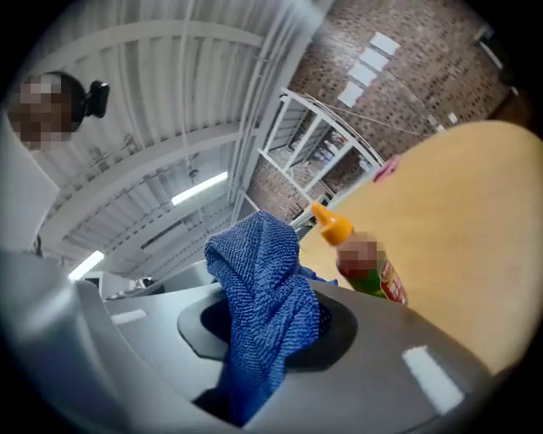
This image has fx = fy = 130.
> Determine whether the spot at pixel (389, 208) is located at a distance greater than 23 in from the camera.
no
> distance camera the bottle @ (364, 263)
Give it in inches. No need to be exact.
about 4 in
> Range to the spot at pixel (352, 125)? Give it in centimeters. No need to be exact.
about 134 cm
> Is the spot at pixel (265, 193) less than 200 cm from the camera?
no
